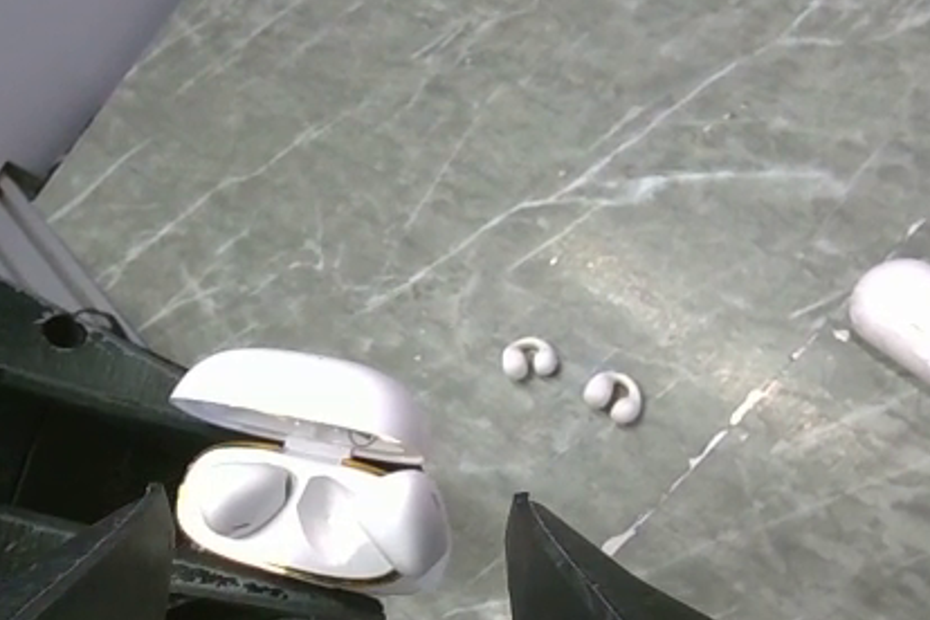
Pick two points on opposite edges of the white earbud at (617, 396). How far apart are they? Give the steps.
Actual size ~ 2.9 cm
Opposite edges: (590, 378), (641, 412)
Apparent size = sqrt((641 - 590)**2 + (412 - 378)**2) = 61 px
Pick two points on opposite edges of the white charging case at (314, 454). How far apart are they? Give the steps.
Actual size ~ 4.2 cm
Opposite edges: (290, 574), (333, 361)
Apparent size = sqrt((333 - 290)**2 + (574 - 361)**2) = 217 px
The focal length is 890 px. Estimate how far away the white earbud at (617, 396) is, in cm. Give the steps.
Distance from the camera = focal length * actual size / apparent size = 890 * 2.9 / 61 = 42.3 cm
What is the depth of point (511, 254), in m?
0.478
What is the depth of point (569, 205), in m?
0.469
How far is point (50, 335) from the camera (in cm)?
19.0
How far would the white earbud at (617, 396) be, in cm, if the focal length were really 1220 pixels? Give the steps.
Distance from the camera = focal length * actual size / apparent size = 1220 * 2.9 / 61 = 58.0 cm
